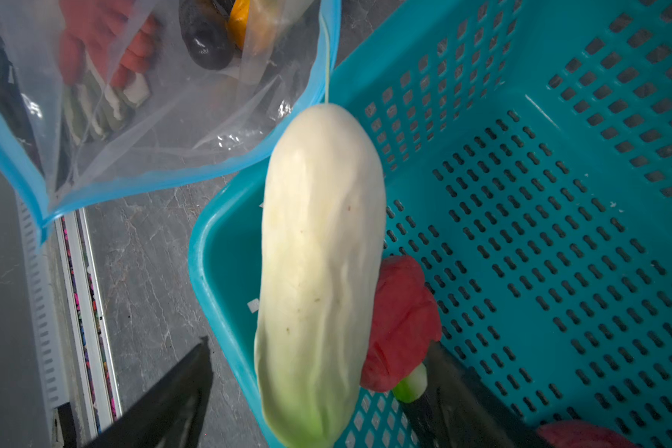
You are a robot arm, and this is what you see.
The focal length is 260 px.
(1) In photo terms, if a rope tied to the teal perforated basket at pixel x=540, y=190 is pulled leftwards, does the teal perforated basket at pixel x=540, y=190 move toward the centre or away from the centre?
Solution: Toward the centre
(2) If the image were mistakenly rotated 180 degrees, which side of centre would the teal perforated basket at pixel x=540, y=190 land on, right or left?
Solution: Left
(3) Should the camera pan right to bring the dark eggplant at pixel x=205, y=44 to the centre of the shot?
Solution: No
